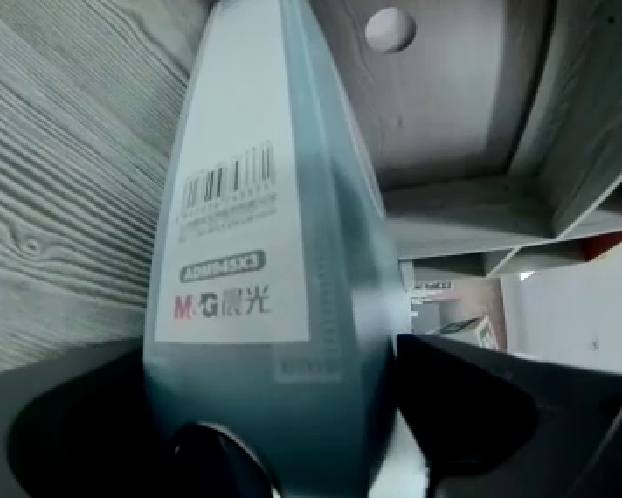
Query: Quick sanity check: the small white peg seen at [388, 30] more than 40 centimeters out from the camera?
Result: no
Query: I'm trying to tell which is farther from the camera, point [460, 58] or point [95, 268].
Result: point [460, 58]
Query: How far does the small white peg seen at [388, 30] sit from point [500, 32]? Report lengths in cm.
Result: 11.4 centimeters
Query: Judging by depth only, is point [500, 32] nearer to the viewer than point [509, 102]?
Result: yes
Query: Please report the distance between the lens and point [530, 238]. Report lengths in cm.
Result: 36.0 centimeters
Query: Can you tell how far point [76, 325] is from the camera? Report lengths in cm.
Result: 6.7 centimeters
